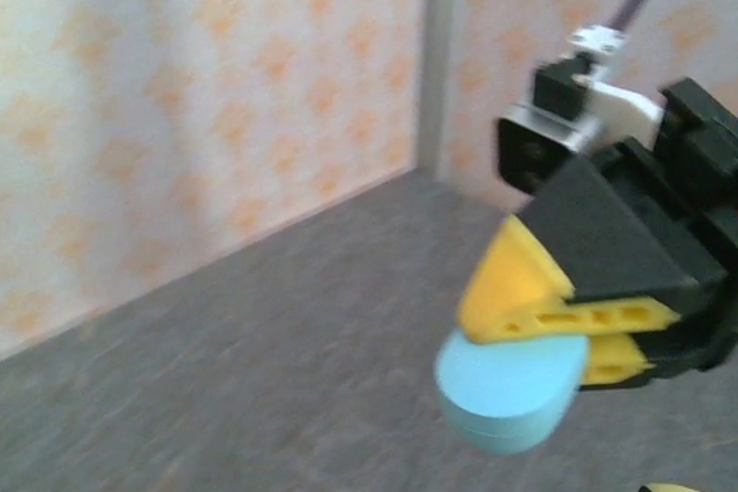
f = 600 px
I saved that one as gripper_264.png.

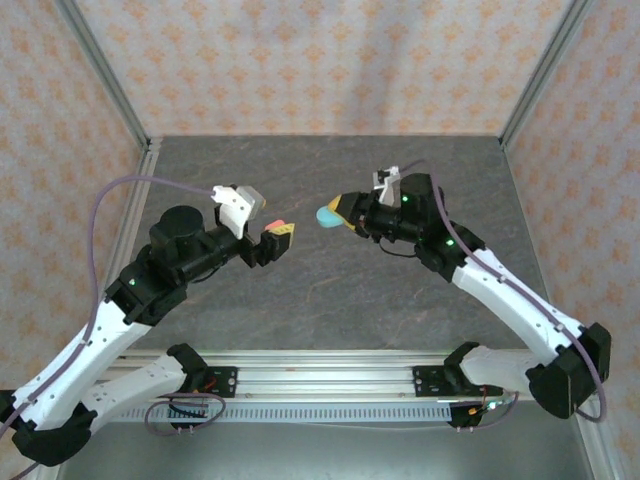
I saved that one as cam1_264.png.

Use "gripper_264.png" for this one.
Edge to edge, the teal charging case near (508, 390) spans 44 mm.
